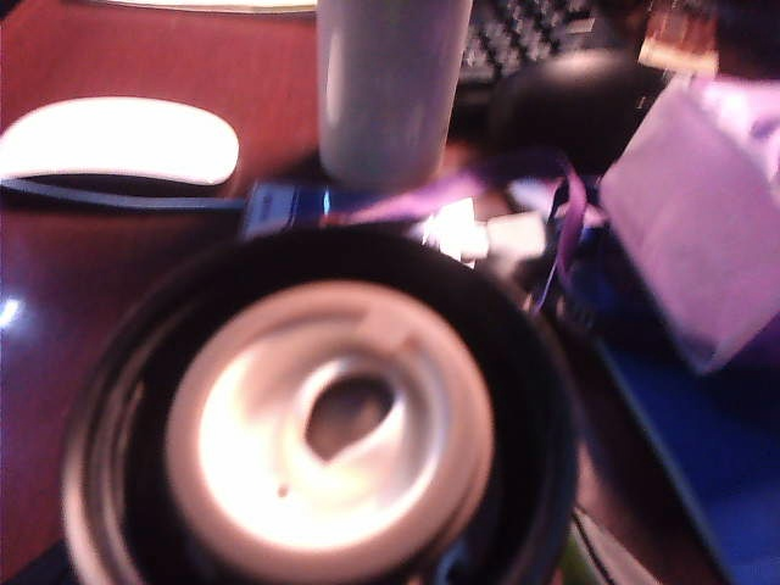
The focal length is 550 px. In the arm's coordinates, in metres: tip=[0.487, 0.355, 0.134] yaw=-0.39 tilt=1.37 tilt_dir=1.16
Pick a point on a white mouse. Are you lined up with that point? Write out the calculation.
White mouse: at (131, 137)
Where the gripper would land if lowered vertically: (345, 506)
Gap right in the image ≈ -0.118 m
Gap up in the image ≈ 0.198 m
Image right, in the arm's axes = (cos(yaw), sin(yaw)) = (cos(-0.39), sin(-0.39)) = (0.925, -0.380)
Image up, in the arm's axes = (-sin(yaw), cos(yaw)) = (0.380, 0.925)
Move = gap right × image right + gap up × image up = -0.118 × (0.925, -0.380) + 0.198 × (0.380, 0.925) = (-0.034, 0.228) m
Goal = tip + move = (0.487, 0.355) + (-0.034, 0.228) = (0.453, 0.583) m
Distance to move = √((-0.034)² + 0.228²) = 0.231 m
Lined up (within 0.02 m)? 0.231 ≥ 0.02, so no
